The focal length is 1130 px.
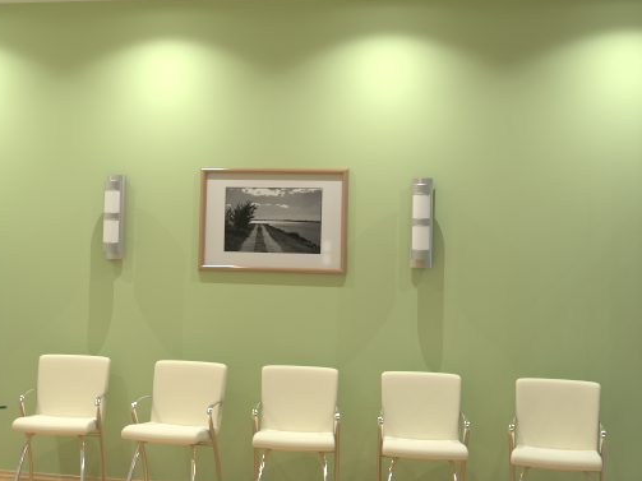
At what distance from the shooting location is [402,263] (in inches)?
294

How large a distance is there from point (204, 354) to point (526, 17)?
9.97 ft

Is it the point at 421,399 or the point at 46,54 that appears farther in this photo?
the point at 46,54

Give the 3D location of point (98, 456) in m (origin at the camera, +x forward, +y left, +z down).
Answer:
(7.66, 1.51, 1.47)

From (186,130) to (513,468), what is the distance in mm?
3023

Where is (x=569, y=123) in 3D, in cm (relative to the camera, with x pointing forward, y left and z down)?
(737, -156, -75)

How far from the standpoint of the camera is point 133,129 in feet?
25.3

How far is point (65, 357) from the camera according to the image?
24.8 ft

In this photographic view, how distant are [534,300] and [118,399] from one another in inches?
111

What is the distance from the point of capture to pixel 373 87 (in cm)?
752

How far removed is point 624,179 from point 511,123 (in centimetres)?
77

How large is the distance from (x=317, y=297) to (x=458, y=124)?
1455 millimetres

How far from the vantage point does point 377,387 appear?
745cm

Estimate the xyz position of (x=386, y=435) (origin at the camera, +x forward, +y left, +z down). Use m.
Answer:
(7.15, -0.40, 1.21)

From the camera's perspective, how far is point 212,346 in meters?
7.59

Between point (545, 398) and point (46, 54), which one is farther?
point (46, 54)

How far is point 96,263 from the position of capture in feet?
25.3

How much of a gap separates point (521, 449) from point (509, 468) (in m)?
0.30

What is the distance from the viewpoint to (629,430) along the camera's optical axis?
7260mm

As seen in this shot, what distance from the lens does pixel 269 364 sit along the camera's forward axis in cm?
754
